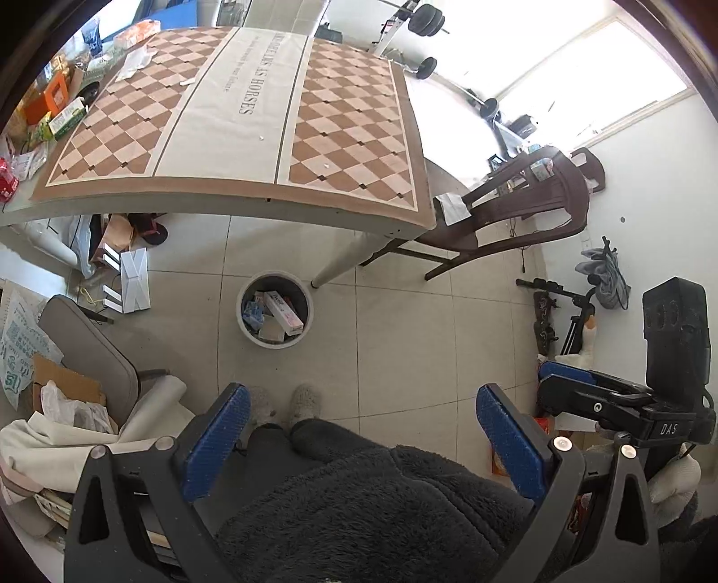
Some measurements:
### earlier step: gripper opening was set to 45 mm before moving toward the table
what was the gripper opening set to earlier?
it was set to 45 mm.

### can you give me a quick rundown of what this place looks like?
it's a bright, cluttered room with pale floor tiles and a table covered by a brown and cream checkered cloth. there's a dark wooden seat to the right of the table, weights near the back, and lots of bags and packets piled on the left. someone in dark fuzzy clothing is at the bottom of the view, between the blue-padded gripper jaws.

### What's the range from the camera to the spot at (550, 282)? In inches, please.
67.5

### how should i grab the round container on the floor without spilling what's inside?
grip the rim, keep it upright

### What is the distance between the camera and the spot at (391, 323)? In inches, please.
49.7

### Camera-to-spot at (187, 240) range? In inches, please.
37.1

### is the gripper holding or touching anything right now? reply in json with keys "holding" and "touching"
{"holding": null, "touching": null}

